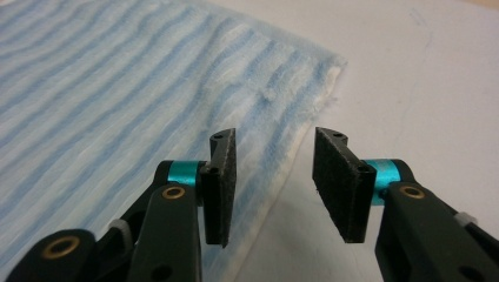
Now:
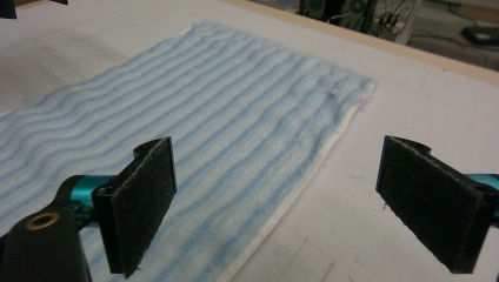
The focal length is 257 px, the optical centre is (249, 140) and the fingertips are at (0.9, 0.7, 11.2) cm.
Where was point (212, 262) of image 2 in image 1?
out of view
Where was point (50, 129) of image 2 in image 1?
out of view
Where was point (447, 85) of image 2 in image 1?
[451, 20]
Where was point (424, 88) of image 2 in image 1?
[420, 30]
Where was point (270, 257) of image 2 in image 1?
out of view
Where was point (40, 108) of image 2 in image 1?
out of view
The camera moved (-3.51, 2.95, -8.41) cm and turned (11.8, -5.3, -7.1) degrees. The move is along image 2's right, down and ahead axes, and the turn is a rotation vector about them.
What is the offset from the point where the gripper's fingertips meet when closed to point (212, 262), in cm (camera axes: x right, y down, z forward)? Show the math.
In image 1: out of view, so can't triangulate
Estimated depth: about 14.9 cm
Right of the camera = (x - centre x) * depth / focal length = (212 - 249) * 14.9 / 257 = -2.1 cm
Down from the camera = (y - centre y) * depth / focal length = (262 - 140) * 14.9 / 257 = 7.1 cm
From the fingertips = (right, down, depth) - fingertips = (-2.1, 7.1, 14.9) - (0.9, 0.7, 11.2) = (-3.0, 6.4, 3.7) cm
Is that point where the fingertips would close? no
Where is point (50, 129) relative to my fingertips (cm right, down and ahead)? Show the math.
In image 1: out of view, so can't triangulate
Estimated depth: about 22.5 cm
Right of the camera: about -17.6 cm
Down from the camera: about -1.0 cm
From the fingertips = (right, down, depth) - fingertips = (-17.6, -1.0, 22.5) - (0.9, 0.7, 11.2) = (-18.5, -1.7, 11.3) cm
Is that point where the fingertips would close? no
